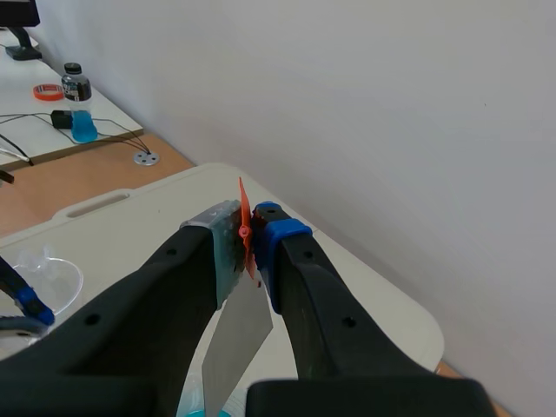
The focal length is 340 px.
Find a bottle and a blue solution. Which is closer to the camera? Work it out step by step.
Bottle: at (76, 84), depth ≈ 89.9 cm
Blue solution: at (83, 130), depth ≈ 100.1 cm
Comparison: 89.9 < 100.1
Closer: bottle
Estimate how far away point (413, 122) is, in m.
0.580
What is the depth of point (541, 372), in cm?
60.2
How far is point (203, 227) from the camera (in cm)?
10.4
